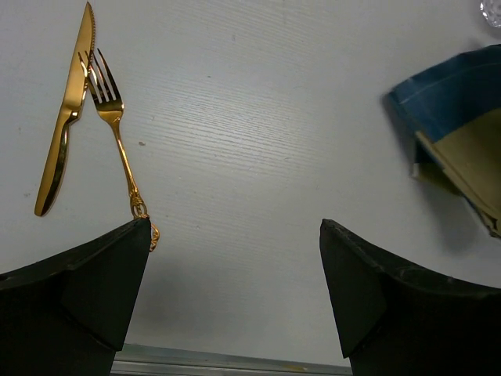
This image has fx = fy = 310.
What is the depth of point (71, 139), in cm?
30.4
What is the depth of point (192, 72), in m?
0.327
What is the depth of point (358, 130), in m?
0.363
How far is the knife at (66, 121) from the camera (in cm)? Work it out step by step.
Real size ≈ 20.3 cm
Edges: (44, 214), (93, 16)
Apparent size = sqrt((93 - 44)^2 + (214 - 16)^2) = 204 px
Distance from the camera = focal length * real size / apparent size = 310 * 20.3 / 204 = 30.8 cm
